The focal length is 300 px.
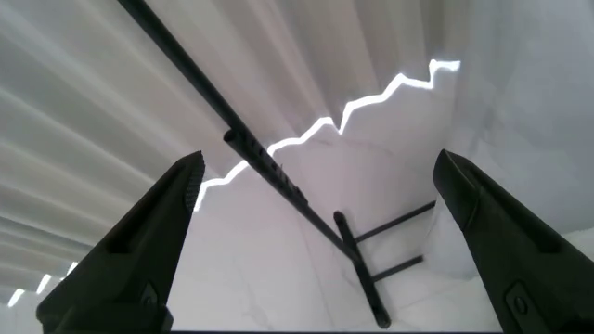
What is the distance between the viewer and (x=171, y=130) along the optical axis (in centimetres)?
116.2

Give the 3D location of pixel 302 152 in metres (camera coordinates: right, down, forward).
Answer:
(0.037, -0.079, 1.383)

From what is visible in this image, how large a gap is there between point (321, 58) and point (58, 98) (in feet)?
2.897

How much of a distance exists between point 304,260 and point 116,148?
2.696ft

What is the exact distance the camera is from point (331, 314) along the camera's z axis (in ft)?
3.249

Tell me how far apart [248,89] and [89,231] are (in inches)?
40.85

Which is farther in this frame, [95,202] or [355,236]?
[95,202]

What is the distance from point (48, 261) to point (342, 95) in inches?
64.39

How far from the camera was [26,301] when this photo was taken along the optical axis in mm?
1601

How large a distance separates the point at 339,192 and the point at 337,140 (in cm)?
25.6

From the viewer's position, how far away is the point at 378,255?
40.07 inches

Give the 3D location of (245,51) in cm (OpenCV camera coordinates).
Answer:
(-16.6, -40.5, 102.7)

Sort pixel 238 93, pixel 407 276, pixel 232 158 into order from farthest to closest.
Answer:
pixel 232 158 > pixel 238 93 > pixel 407 276

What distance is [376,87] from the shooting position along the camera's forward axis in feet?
4.337

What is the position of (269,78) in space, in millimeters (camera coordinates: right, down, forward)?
(-92, -346, 1138)

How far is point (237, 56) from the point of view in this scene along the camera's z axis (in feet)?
3.375

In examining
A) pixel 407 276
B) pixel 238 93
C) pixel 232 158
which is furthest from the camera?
pixel 232 158

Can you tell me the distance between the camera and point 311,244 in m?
1.137

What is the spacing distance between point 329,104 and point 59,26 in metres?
0.928

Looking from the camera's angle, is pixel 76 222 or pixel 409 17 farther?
pixel 76 222

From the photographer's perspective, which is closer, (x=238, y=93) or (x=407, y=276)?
(x=407, y=276)

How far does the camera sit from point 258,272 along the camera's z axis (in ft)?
3.847

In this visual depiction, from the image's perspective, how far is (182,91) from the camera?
3.415ft
